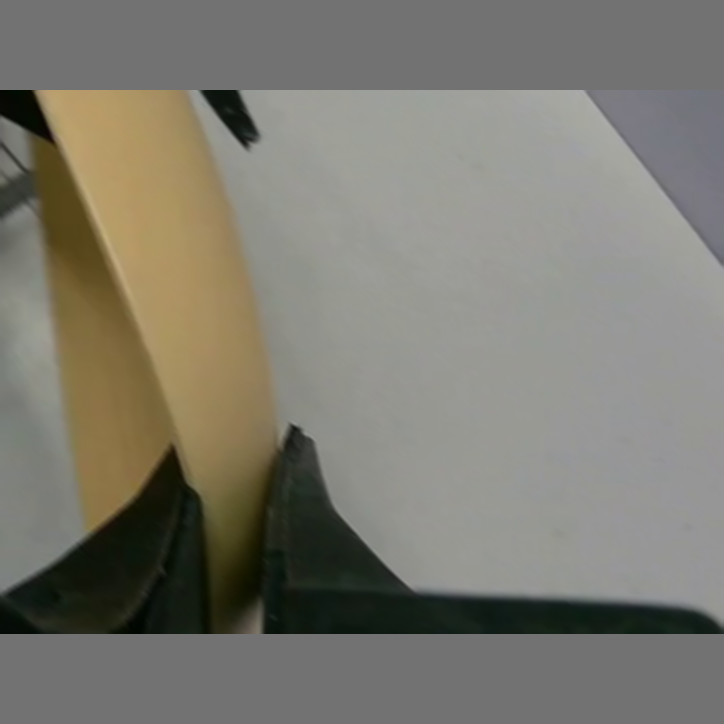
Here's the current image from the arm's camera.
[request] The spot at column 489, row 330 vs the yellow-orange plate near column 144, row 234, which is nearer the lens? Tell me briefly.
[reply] Looks like the yellow-orange plate near column 144, row 234.
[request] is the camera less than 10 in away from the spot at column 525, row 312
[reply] No.
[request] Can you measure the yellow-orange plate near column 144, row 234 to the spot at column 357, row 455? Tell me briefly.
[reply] Somewhere around 16.7 in.
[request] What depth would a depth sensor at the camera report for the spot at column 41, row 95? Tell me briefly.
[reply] Estimated at 4.0 in.
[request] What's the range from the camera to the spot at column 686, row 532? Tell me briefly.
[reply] 24.8 in.
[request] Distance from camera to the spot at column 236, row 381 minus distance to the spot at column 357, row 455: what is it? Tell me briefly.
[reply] Close to -15.9 in.
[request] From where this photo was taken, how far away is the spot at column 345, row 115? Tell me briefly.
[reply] About 22.7 in from the camera.
